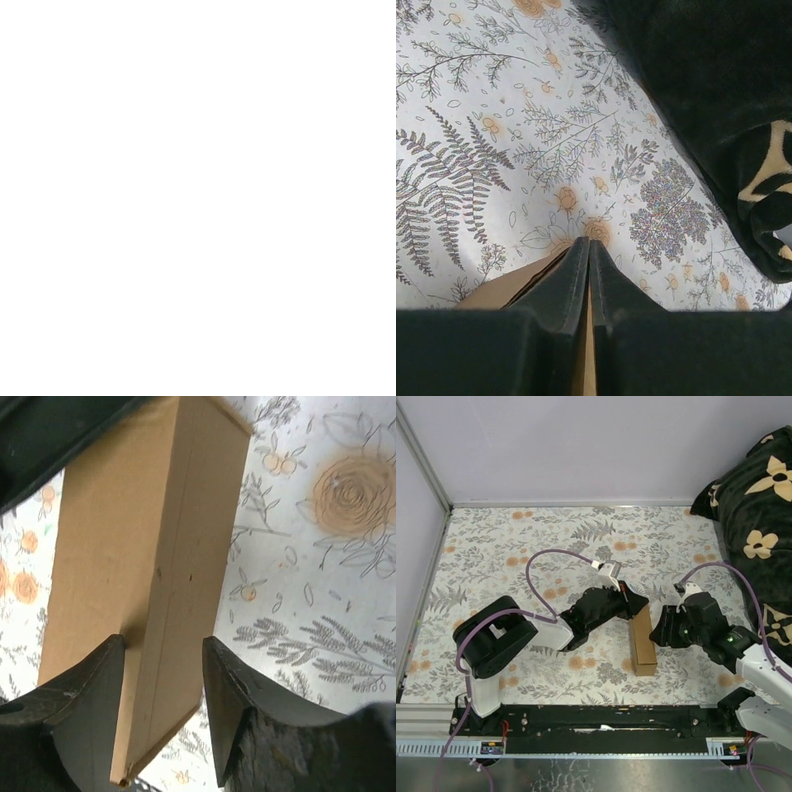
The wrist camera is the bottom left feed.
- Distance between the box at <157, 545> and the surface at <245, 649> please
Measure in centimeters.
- It comes to 11 cm.
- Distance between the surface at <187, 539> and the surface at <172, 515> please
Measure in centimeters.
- It comes to 2 cm.
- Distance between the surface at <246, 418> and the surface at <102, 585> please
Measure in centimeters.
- It comes to 13 cm.
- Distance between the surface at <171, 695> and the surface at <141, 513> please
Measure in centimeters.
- It comes to 10 cm.
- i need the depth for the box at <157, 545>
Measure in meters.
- That's 0.14 m.
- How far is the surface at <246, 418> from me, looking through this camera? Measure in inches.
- Somewhere near 8 in.
